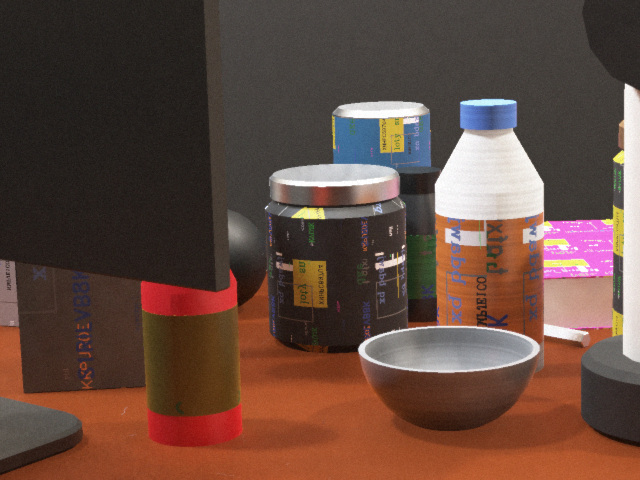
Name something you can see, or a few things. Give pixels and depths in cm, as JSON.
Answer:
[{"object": "jar", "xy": [335, 256], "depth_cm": 89.4}, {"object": "bowl", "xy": [449, 390], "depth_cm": 73.5}]

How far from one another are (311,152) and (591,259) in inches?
19.72

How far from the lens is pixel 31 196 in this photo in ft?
2.087

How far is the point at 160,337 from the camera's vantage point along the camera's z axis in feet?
2.442

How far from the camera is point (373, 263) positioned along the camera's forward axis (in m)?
0.901

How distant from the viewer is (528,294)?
847mm

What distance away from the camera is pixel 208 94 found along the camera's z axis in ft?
1.864

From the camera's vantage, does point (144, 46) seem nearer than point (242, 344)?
Yes

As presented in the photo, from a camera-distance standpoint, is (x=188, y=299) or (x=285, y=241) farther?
(x=285, y=241)

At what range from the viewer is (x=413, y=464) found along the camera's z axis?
28.20 inches

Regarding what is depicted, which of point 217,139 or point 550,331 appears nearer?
point 217,139

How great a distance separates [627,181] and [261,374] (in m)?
0.242

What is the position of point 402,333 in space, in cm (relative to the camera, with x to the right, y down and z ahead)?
(4.2, 4.8, 80.9)

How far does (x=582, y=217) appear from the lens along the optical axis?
4.909 ft

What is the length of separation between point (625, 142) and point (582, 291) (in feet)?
0.724

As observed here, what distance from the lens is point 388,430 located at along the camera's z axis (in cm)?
76.7

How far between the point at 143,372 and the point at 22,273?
0.274ft

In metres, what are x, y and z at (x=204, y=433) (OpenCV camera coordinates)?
(-0.055, 0.092, 0.750)
